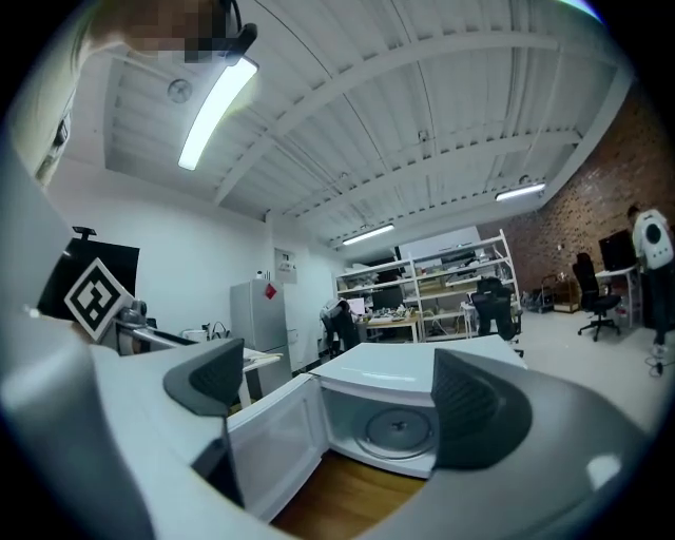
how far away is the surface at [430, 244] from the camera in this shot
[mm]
3914 mm

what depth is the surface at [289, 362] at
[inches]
75.6 in

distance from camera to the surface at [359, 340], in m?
1.966 m

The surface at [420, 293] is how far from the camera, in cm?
303.7 cm

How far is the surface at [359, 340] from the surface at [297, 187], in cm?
247.7 cm

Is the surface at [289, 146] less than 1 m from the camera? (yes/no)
no

